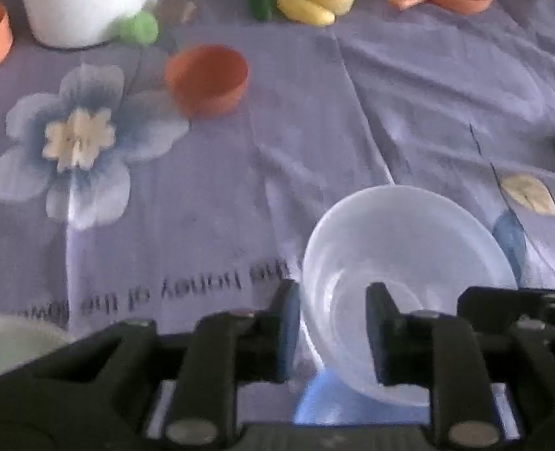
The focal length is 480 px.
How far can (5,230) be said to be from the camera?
1.025 ft

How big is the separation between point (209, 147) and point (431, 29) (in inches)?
10.41

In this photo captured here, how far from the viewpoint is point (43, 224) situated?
31.5 centimetres

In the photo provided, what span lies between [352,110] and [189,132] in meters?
0.132

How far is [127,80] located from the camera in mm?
394

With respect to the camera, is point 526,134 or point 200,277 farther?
point 526,134

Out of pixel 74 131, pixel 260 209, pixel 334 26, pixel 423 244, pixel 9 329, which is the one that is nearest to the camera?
pixel 423 244

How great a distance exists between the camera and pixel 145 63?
1.334 ft

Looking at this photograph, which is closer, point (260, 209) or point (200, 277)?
point (200, 277)

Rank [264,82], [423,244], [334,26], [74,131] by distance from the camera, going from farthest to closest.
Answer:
[334,26]
[264,82]
[74,131]
[423,244]

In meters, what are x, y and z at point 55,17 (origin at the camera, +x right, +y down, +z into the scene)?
(-0.219, -0.191, 0.393)

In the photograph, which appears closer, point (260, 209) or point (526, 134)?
point (260, 209)

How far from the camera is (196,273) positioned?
300 mm

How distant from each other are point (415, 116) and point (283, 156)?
0.117 metres

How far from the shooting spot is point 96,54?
0.413 metres

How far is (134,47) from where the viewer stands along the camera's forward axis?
41.8 cm

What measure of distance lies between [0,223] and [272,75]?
0.835ft

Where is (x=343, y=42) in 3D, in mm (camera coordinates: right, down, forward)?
(60, -171, 422)

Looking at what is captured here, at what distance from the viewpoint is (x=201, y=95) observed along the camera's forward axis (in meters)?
0.375

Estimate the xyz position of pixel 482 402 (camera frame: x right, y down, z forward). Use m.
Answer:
(0.032, 0.029, 0.068)

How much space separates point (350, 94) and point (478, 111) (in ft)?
0.371

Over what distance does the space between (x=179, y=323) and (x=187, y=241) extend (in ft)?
0.190

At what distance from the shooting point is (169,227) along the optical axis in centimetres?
31.7
